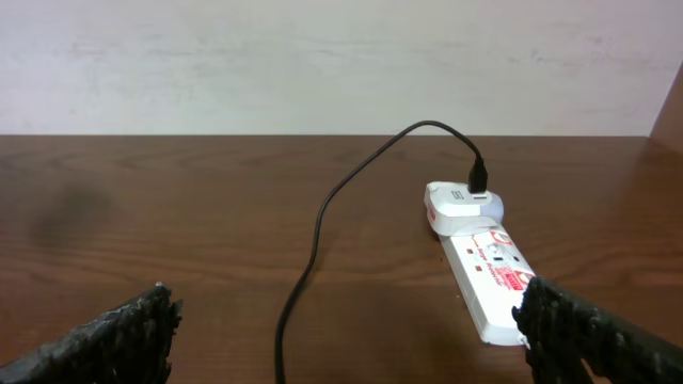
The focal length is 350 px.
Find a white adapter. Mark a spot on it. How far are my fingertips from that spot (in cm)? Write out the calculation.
Where the fingertips would meet: pixel (337, 317), depth ≈ 9.5 cm
White adapter: pixel (492, 270), depth ≈ 29.8 cm
Ahead = object depth - fingertip depth = 29.8 - 9.5 = 20.3 cm
Right of the fingertips ≈ 13.4 cm
Down from the fingertips ≈ 3.4 cm
Straight-line distance = sqrt(ahead^2 + right^2 + down^2) = sqrt(20.3^2 + 13.4^2 + 3.4^2) = 24.6 cm
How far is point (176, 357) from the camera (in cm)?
25.9
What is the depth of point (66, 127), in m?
0.62
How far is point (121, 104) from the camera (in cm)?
59.2
